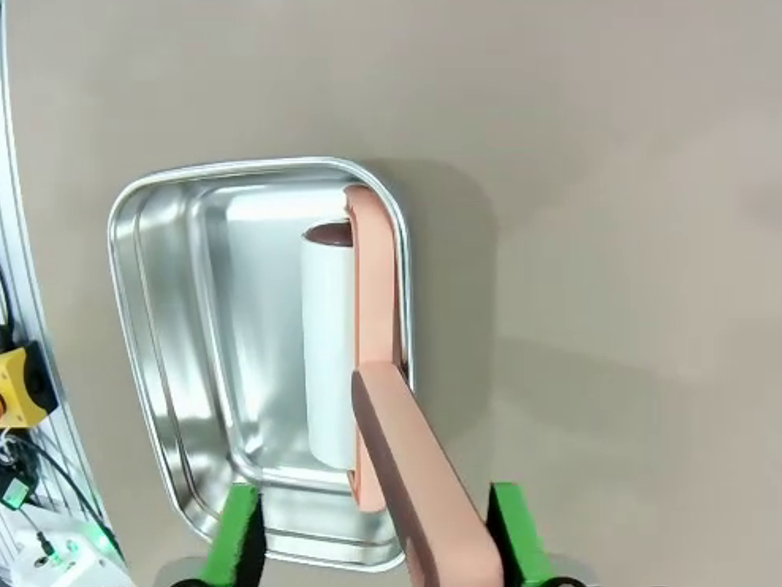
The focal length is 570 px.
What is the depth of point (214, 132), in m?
0.249
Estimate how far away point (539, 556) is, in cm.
12.1
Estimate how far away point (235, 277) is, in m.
0.276
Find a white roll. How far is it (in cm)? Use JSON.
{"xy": [326, 247], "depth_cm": 21.4}
